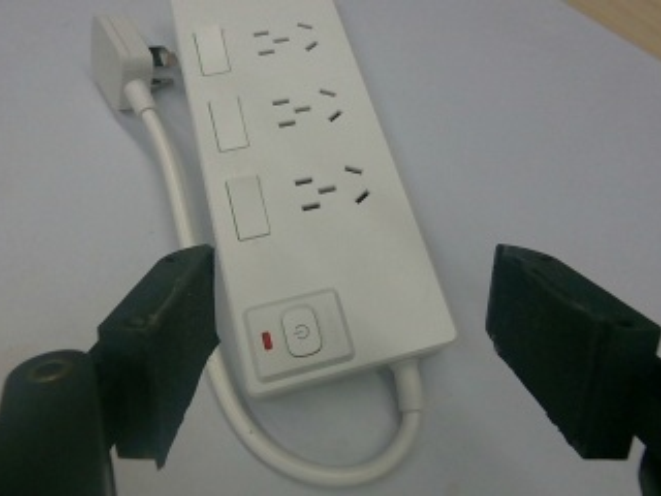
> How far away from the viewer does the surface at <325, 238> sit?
Roughly 7.5in.
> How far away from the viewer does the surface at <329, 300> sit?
Roughly 7.1in.
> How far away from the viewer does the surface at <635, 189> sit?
Roughly 9.5in.
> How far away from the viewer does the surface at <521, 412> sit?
Roughly 7.7in.
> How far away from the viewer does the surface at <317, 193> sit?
Roughly 7.8in.
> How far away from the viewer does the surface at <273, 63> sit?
Roughly 8.7in.
